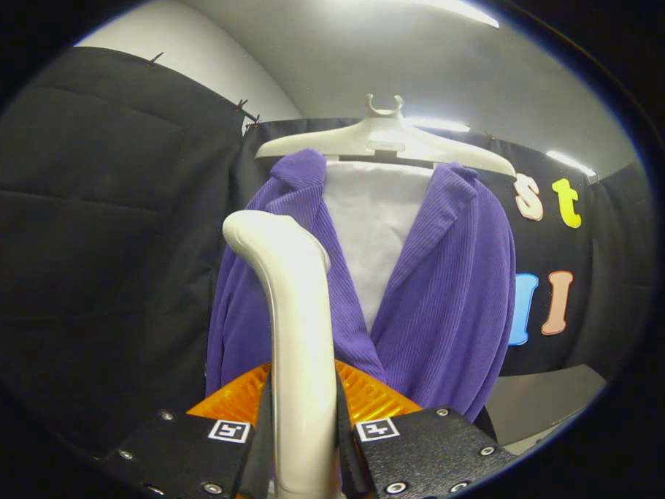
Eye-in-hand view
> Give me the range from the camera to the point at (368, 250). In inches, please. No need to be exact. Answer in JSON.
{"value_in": 10}
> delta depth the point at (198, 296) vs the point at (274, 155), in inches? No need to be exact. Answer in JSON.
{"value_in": 16}
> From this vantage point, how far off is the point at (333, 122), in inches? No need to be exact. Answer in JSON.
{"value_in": 35}
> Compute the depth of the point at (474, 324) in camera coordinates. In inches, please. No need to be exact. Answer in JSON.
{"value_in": 8}
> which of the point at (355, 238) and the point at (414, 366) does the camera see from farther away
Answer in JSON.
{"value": "point at (355, 238)"}
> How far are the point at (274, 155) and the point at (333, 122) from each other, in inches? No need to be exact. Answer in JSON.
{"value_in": 29}
